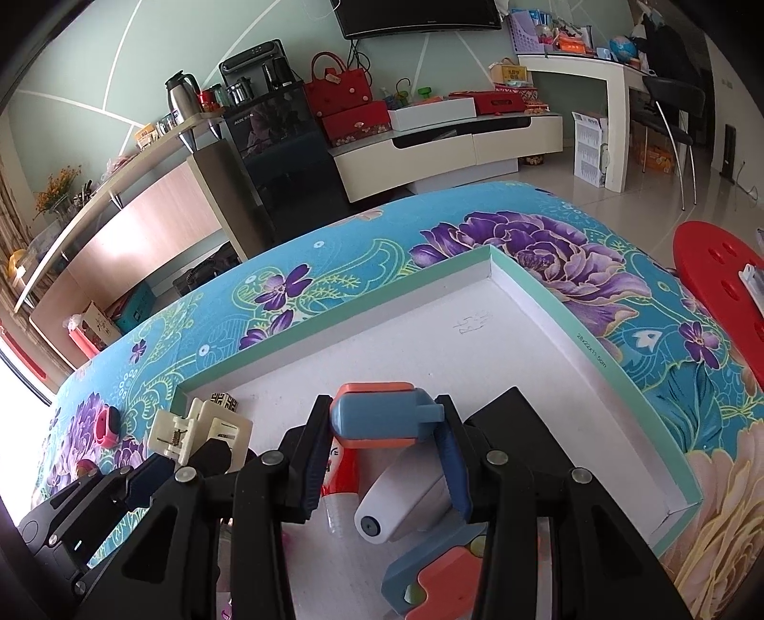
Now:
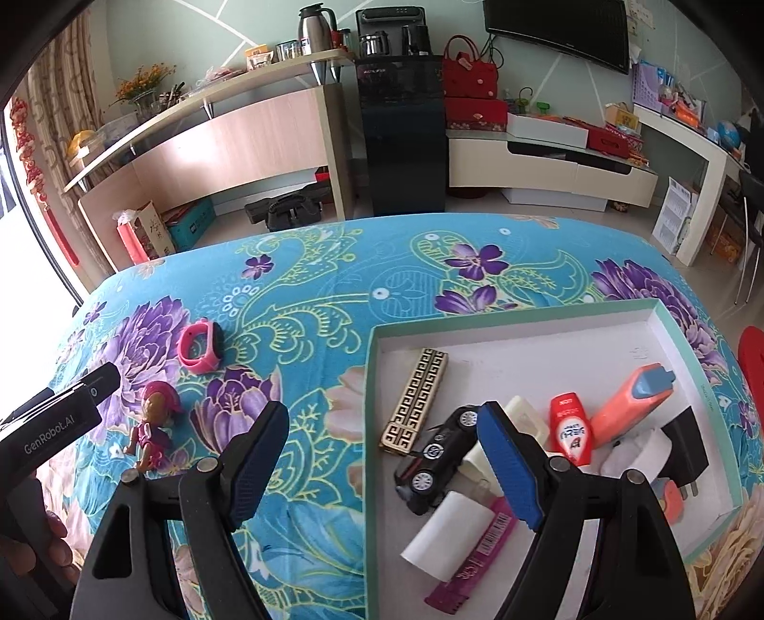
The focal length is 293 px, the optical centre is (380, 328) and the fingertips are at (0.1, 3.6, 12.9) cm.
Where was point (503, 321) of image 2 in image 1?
[279, 345]
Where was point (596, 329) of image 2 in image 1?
[404, 314]
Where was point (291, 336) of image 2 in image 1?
[152, 405]
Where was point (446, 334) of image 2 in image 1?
[235, 374]
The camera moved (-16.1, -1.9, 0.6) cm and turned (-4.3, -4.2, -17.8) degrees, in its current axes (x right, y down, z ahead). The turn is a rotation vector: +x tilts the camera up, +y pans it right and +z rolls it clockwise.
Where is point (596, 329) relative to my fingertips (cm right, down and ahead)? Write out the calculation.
In image 1: (404, 314)
Lens distortion: too large to triangulate
Estimated depth ≈ 21.5 cm
Right of the camera ≈ 19.7 cm
Down from the camera ≈ 0.1 cm
From the fingertips = (right, down, depth) - fingertips = (19.7, 0.1, 21.5) - (0.1, 3.6, 12.9) = (19.6, -3.5, 8.6) cm
Would closing now pinch that exact spot? no
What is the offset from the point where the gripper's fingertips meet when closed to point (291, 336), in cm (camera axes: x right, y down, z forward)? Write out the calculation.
In image 1: (152, 405)
Lens distortion: too large to triangulate
Estimated depth ≈ 25.4 cm
Right of the camera ≈ -8.0 cm
Down from the camera ≈ 0.7 cm
From the fingertips = (right, down, depth) - fingertips = (-8.0, 0.7, 25.4) - (0.1, 3.6, 12.9) = (-8.1, -2.9, 12.5) cm
Would closing now pinch that exact spot? no
